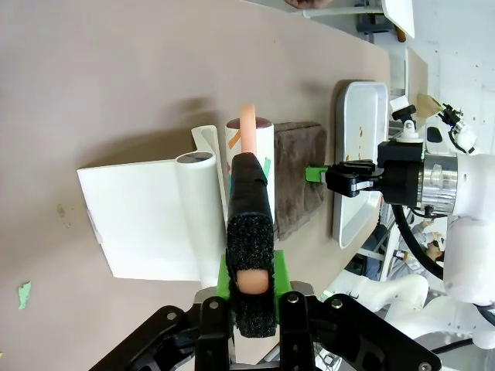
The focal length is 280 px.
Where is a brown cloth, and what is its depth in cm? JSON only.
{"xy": [299, 141], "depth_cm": 38.7}
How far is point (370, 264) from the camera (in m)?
2.217
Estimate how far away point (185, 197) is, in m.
0.169
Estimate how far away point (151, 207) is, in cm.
18.9
